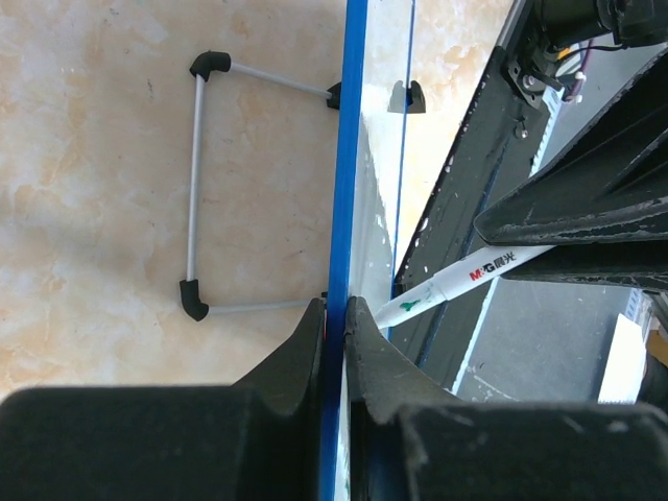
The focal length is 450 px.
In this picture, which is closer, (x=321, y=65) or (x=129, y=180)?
(x=129, y=180)

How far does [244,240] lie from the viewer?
290mm

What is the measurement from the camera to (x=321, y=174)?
0.32 metres

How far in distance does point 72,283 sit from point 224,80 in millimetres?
145

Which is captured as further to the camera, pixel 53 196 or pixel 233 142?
pixel 233 142

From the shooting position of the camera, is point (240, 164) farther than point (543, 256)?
Yes

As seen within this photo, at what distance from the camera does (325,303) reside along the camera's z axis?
0.461 feet

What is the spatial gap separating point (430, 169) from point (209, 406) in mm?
386

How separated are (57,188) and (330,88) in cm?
18.8

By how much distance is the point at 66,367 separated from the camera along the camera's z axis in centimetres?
23.2

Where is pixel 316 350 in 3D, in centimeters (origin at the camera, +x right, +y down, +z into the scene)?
(-0.4, 2.2, 9.9)

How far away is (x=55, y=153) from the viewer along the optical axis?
0.22 meters

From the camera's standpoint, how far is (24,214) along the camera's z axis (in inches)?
8.54

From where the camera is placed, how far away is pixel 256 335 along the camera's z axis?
29.9 centimetres

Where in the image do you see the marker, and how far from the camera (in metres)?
[472, 273], 0.145 metres

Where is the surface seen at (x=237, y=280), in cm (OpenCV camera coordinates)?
(-6.1, 1.9, 28.8)

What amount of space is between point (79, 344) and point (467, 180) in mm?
343

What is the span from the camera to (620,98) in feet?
0.44
